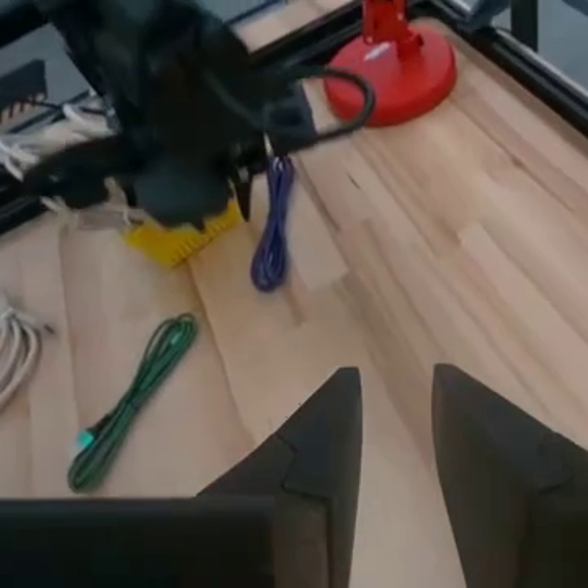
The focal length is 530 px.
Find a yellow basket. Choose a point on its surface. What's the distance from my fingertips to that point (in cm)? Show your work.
Where the fingertips would meet: at (399, 387), depth ~ 10.9 cm
Yellow basket: at (169, 245), depth ~ 50.6 cm
Ahead = object depth - fingertip depth = 50.6 - 10.9 = 39.7 cm
Right of the fingertips ~ -18.2 cm
Down from the fingertips ~ -6.7 cm
Straight-line distance = sqrt(ahead**2 + right**2 + down**2) = sqrt(39.7**2 + (-18.2)**2 + (-6.7)**2) = 44.2 cm
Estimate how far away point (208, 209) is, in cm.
32.2
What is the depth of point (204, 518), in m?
0.034
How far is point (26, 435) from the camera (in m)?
0.468
